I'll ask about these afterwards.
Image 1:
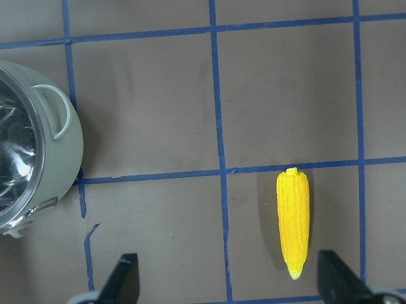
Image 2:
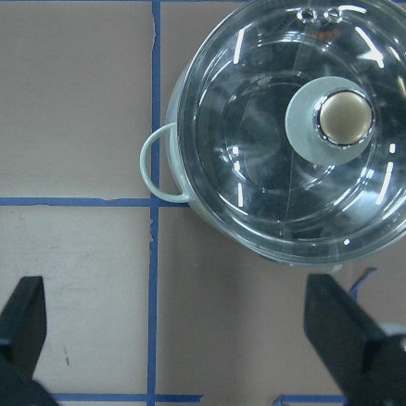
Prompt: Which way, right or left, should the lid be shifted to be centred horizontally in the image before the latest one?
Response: right

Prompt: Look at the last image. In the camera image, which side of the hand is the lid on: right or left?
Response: right

